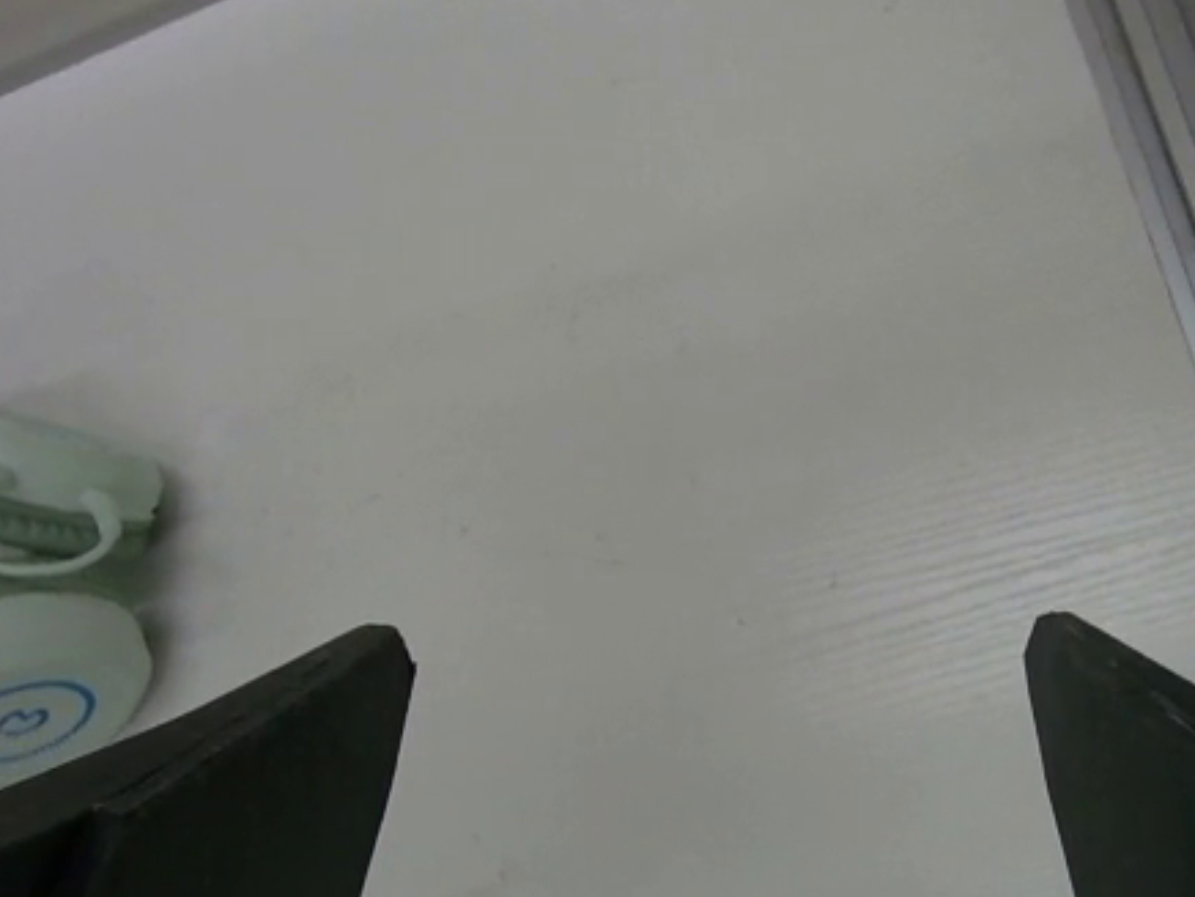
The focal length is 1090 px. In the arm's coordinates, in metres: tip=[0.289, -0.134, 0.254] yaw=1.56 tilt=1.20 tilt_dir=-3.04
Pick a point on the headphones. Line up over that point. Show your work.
Headphones: at (9, 659)
Going straight down, the gripper lands at: (936, 765)
Gap right in the picture ≈ -0.330 m
Gap up in the picture ≈ 0.041 m
Picture right, in the arm's axes = (cos(yaw), sin(yaw)) = (cos(1.56), sin(1.56)) = (0.011, 1.000)
Picture up, in the arm's axes = (-sin(yaw), cos(yaw)) = (-1.000, 0.011)
Move = gap right · picture right + gap up · picture up = -0.330 · (0.011, 1.000) + 0.041 · (-1.000, 0.011) = (-0.045, -0.330) m
Target = tip + move = (0.289, -0.134) + (-0.045, -0.330) = (0.244, -0.464) m
Length of the move = √((-0.045)² + (-0.330)²) = 0.333 m
Lined up already (within 0.02 m)? 0.333 ≥ 0.02, so no
